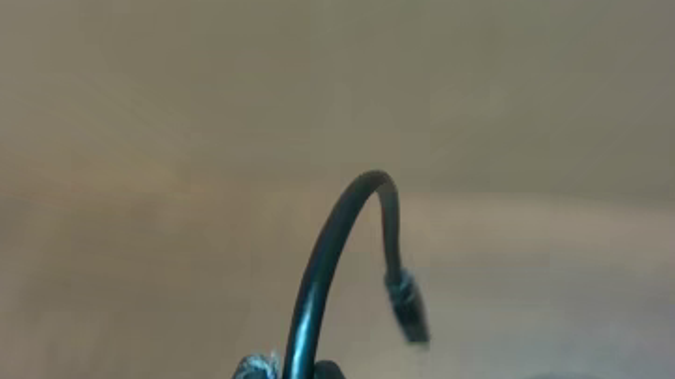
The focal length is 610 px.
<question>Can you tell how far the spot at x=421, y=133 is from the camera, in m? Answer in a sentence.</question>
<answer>From the lens, the spot at x=421, y=133 is about 0.600 m away.</answer>
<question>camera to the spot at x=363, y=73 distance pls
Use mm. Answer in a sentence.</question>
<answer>The depth of the spot at x=363, y=73 is 561 mm.</answer>
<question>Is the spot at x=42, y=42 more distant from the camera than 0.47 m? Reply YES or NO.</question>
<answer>YES.</answer>
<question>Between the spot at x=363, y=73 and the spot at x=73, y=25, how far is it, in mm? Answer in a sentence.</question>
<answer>Taking depth into account, the spot at x=73, y=25 and the spot at x=363, y=73 are 311 mm apart.</answer>
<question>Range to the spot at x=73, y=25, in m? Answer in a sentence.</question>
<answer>The z-distance from the camera to the spot at x=73, y=25 is 0.613 m.</answer>
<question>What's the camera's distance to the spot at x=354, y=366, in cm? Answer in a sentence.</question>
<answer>Looking through the camera, the spot at x=354, y=366 is about 52.9 cm away.</answer>
